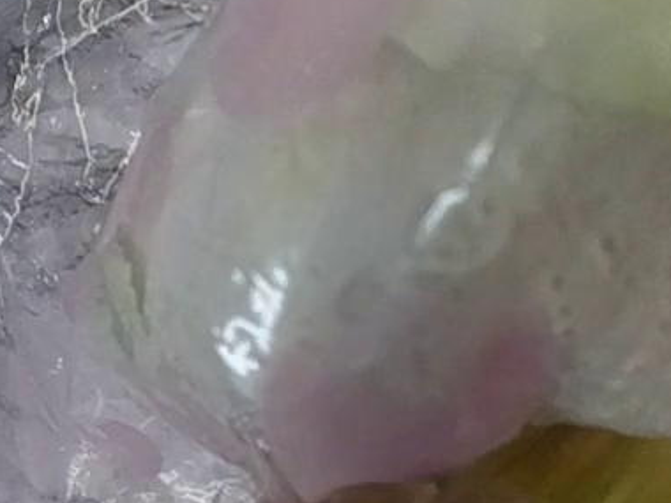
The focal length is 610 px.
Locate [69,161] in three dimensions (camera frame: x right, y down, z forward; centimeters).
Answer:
(-7.8, -2.7, 16.7)

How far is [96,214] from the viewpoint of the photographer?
163 millimetres

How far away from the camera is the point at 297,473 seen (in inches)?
5.54

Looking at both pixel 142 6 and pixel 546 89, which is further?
pixel 142 6

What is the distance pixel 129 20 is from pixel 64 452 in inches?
5.09

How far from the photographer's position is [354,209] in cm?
13.9

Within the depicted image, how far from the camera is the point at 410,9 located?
0.138m

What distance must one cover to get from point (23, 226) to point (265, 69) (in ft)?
0.297

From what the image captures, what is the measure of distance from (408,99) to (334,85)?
1.8 centimetres

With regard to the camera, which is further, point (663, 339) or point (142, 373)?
point (142, 373)

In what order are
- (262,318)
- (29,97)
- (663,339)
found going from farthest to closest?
(29,97) > (262,318) > (663,339)

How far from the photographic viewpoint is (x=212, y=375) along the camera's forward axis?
0.489 ft

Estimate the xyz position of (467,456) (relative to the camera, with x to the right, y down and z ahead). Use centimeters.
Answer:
(2.9, 4.6, 12.9)

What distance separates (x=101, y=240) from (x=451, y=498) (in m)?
0.114

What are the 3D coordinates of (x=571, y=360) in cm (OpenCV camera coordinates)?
(5.1, 2.4, 12.5)

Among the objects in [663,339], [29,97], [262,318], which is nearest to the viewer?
[663,339]

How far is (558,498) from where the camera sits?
0.122 meters

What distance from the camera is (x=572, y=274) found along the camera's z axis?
126 mm

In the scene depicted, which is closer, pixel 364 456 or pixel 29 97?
pixel 364 456

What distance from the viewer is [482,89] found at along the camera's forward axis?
0.133 m

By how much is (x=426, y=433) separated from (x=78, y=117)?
0.131 metres

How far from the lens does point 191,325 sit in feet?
0.497

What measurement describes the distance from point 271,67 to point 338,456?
0.096 metres
